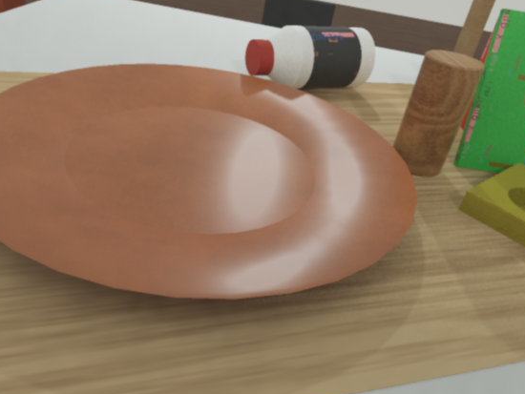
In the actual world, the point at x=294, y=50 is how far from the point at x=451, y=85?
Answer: 14.5cm
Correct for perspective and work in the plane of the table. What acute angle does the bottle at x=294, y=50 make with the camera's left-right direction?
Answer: 26°
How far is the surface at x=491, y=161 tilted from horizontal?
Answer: 76°
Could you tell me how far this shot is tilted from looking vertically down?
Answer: 57°
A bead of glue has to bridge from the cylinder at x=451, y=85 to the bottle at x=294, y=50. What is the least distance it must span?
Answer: 10.0cm
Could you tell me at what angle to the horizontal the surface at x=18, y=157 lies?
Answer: 12°
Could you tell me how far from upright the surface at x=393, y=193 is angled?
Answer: 78°
